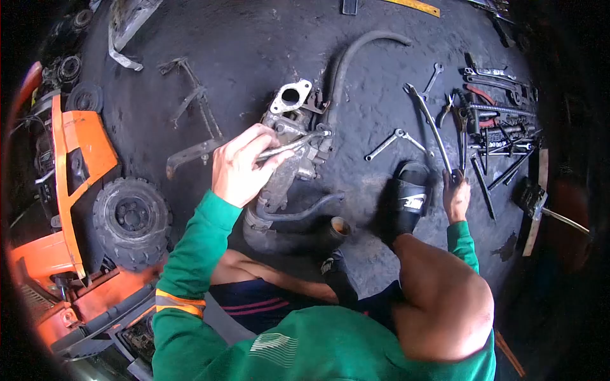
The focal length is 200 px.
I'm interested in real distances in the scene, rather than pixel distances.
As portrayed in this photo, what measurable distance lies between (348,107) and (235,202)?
15.96 inches

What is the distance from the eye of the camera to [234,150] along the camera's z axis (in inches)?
9.78

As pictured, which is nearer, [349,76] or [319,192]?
[349,76]

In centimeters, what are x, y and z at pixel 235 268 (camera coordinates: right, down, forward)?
(-17.4, 20.1, 46.0)

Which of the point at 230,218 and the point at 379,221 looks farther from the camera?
the point at 379,221

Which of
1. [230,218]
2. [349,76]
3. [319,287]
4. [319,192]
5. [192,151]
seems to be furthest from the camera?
[319,192]

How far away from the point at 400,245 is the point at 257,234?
0.38 m

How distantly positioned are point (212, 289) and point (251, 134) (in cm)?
40.5

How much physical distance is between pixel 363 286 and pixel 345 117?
67.3 centimetres

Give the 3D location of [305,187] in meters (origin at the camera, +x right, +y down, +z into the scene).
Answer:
(0.006, -0.013, 0.619)

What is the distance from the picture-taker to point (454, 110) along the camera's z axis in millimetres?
403

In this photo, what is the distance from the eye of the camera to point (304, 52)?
1.531 feet

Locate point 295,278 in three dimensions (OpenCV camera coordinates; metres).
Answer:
(-0.023, 0.255, 0.532)

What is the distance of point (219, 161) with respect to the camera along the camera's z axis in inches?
10.24

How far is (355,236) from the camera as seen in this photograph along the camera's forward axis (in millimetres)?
656

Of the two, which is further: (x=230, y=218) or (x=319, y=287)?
(x=319, y=287)

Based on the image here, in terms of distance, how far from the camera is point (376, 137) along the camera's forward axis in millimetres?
518

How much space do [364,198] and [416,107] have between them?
0.32m

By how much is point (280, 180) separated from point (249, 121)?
0.976 ft

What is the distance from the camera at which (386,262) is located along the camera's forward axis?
0.67 metres

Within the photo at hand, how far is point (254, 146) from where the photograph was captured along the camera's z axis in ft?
0.84

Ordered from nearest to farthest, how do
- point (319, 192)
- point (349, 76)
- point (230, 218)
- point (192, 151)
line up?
point (192, 151) → point (230, 218) → point (349, 76) → point (319, 192)

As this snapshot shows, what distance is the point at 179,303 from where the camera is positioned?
0.24 m
